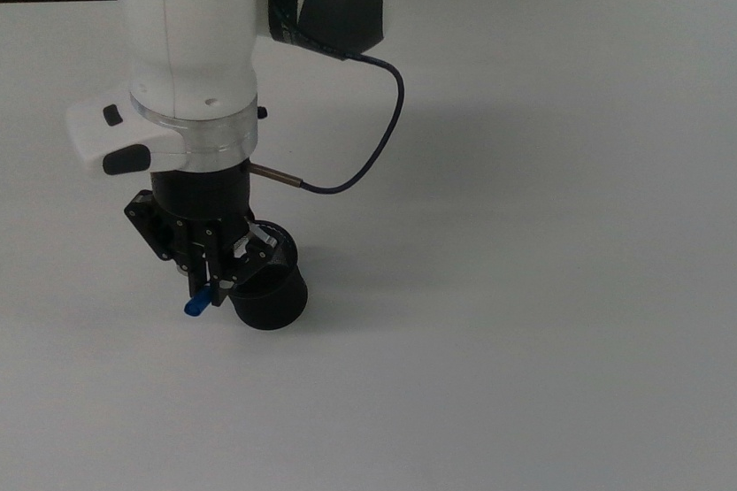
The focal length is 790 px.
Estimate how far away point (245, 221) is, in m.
0.657
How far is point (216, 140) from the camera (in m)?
0.561
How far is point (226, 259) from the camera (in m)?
0.702
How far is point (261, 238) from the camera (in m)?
0.661
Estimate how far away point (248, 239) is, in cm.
66.3
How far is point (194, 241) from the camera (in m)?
0.673
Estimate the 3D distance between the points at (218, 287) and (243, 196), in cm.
12.0
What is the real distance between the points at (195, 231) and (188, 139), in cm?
12.8
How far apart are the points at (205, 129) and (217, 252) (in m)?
0.144
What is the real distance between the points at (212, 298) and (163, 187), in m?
0.148
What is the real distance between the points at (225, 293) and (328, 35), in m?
0.265
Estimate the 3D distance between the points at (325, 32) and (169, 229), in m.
0.244
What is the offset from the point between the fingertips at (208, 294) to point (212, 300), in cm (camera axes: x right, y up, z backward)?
0.8, -0.6, 1.3
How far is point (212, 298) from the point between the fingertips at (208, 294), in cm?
1.8
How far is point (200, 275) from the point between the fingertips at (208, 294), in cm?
2.2
